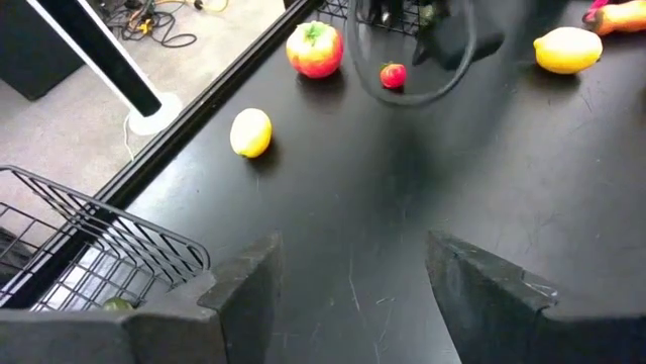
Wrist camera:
Aiming the end effector at the lemon at (x=568, y=49) requires, in the camera image, a move up.
To bring the fingertips to the red-orange tomato at (x=315, y=41), the gripper must move 2.6 centimeters to the left, 8.6 centimeters up and 38.5 centimeters forward.
Seen from the wrist camera, the lemon at (x=568, y=49) is offset from the fingertips by 28.4 centimeters to the right.
Along the gripper's pointing direction, the lemon at (x=568, y=49) lies ahead of the fingertips by 33.1 centimeters.
